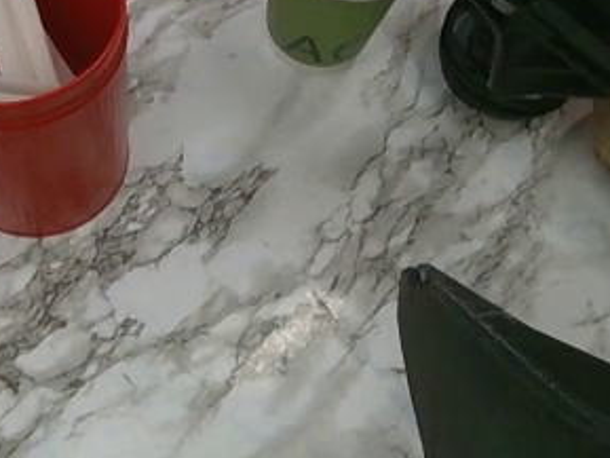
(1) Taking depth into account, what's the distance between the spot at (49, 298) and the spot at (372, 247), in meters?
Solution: 0.187
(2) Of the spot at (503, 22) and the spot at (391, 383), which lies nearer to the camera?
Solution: spot at (503, 22)
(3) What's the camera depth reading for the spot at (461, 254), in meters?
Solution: 0.501
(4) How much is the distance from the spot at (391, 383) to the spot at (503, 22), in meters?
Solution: 0.200
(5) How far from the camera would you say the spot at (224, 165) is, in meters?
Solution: 0.493
